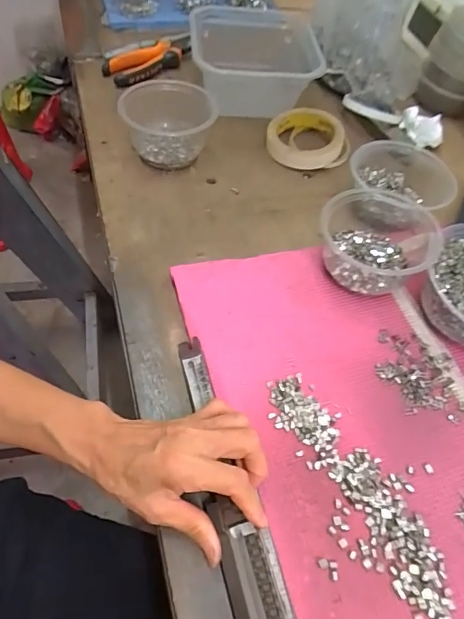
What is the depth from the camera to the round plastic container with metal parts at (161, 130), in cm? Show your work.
Edges: (117, 112), (218, 112)
Physical span across the view ≈ 12.5 cm
Span in pixels = 218 - 117 = 101 px
Focal length ≈ 440 px
Depth = focal length * physical span / span in pixels = 440 * 12.5 / 101 = 54.5 cm
